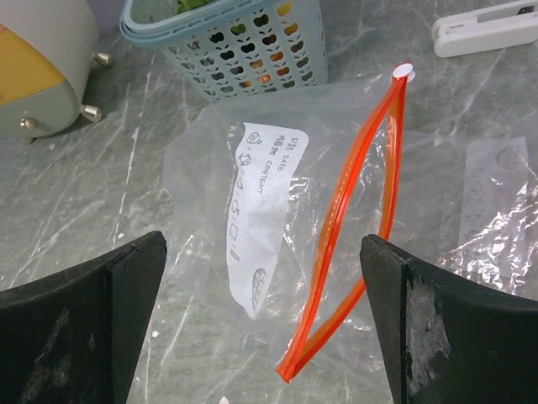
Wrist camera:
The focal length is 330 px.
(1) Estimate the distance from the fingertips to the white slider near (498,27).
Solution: approximately 0.371m
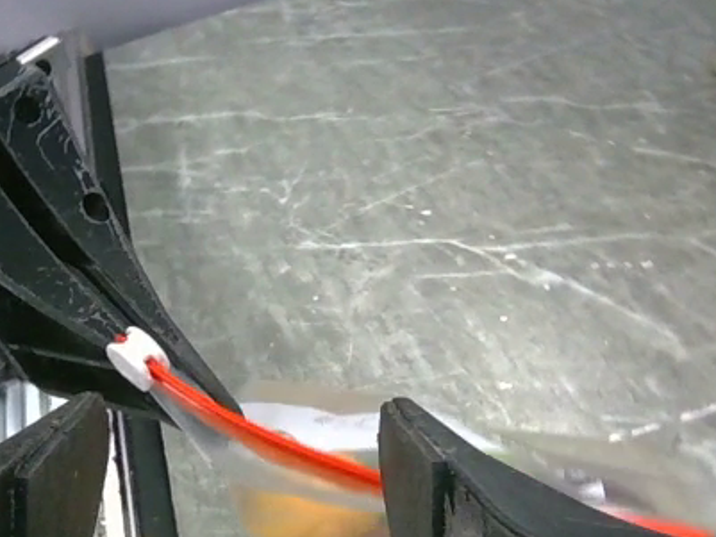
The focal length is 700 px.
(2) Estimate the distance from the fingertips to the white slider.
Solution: approximately 0.054m
